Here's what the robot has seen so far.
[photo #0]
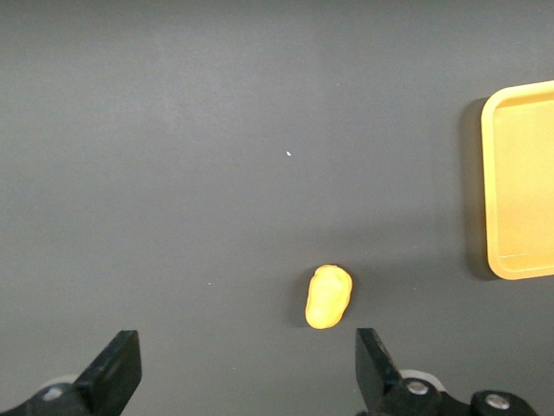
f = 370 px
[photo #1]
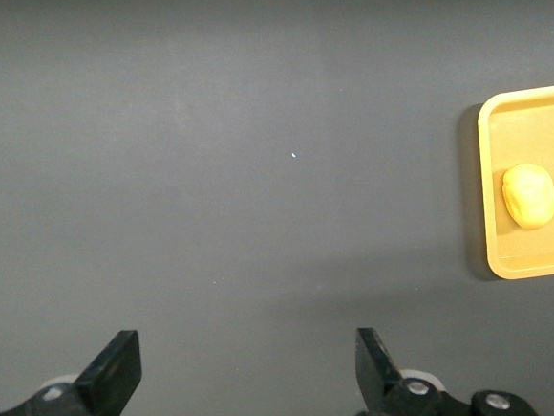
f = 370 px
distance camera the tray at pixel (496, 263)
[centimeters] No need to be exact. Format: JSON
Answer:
{"estimate_cm": 54}
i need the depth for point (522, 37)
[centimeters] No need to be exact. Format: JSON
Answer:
{"estimate_cm": 53}
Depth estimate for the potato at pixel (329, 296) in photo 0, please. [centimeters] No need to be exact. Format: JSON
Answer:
{"estimate_cm": 51}
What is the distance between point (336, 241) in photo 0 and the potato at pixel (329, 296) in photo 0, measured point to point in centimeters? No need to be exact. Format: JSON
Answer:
{"estimate_cm": 8}
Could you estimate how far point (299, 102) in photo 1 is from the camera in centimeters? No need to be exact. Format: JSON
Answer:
{"estimate_cm": 54}
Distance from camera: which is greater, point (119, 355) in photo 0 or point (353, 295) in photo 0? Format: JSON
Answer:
{"estimate": "point (353, 295) in photo 0"}
